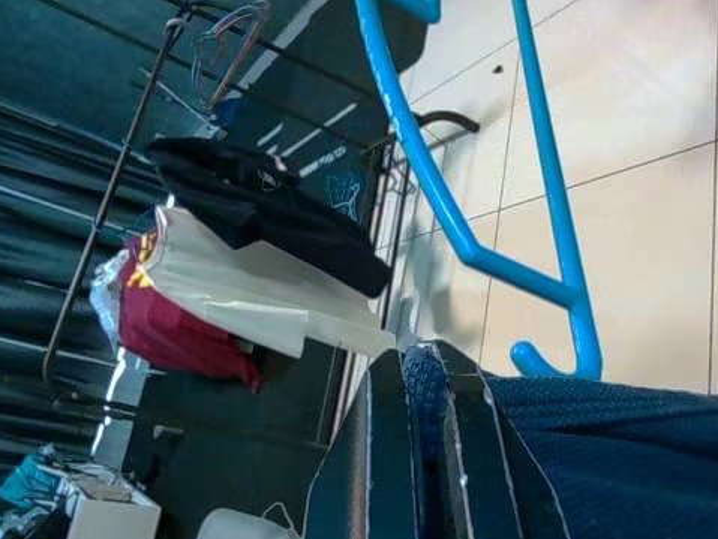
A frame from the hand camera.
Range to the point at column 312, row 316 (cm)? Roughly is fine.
150 centimeters
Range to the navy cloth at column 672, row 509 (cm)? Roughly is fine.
10 centimeters
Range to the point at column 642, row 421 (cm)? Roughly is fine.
11 centimeters
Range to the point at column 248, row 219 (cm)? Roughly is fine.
130 centimeters
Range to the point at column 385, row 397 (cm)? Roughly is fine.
9 centimeters
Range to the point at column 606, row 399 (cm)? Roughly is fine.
11 centimeters
